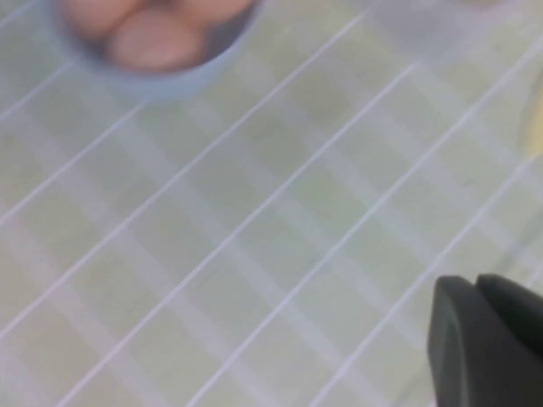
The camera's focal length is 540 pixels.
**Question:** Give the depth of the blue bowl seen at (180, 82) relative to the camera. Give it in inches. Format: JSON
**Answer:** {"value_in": 12.4}

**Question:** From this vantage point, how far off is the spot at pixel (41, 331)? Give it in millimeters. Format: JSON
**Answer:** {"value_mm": 283}

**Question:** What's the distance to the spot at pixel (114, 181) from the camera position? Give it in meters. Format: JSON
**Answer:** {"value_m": 0.310}

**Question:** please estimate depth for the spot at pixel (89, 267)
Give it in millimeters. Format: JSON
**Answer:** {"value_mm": 295}

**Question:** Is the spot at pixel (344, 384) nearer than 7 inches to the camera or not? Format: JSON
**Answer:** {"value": false}

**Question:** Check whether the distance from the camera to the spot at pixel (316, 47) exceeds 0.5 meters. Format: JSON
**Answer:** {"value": false}

